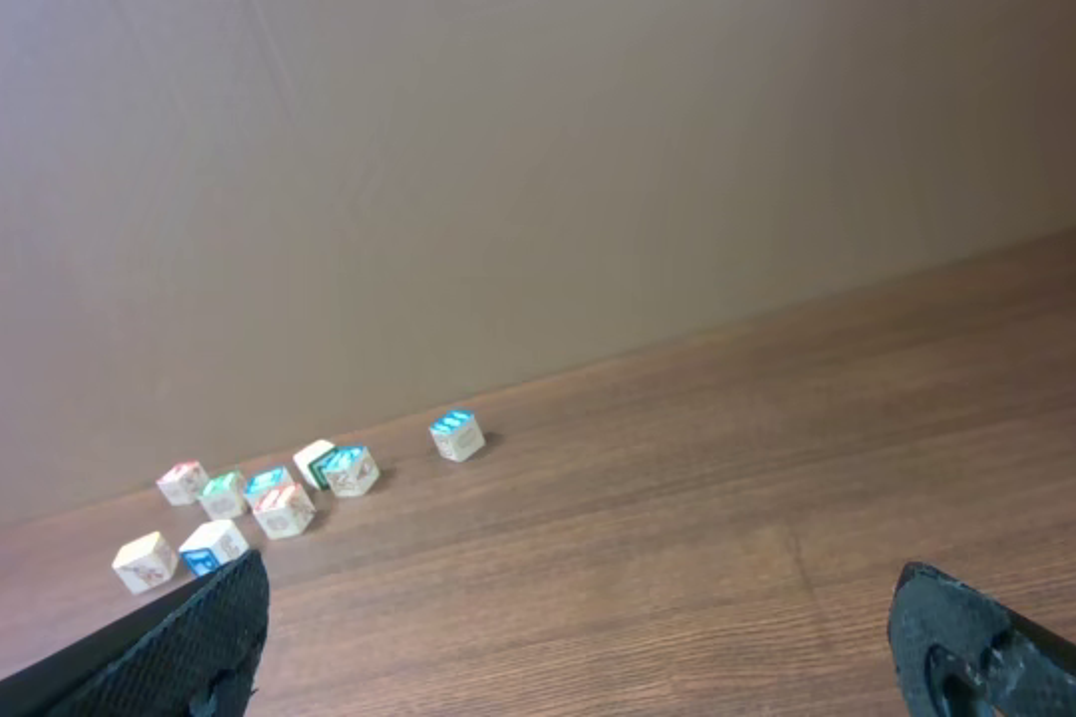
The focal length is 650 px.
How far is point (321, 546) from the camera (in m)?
0.487
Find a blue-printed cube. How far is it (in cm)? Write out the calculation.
Pixel: (455, 431)
Edges: (446, 413), (469, 458)
Span in the image = sqrt((469 - 446)^2 + (458 - 413)^2) = 51 px
Physical span: about 4.2 cm
Distance from the camera = focal length * physical span / span in the image = 650 * 4.2 / 51 = 53.5 cm
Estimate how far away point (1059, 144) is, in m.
0.569
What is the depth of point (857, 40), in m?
0.532
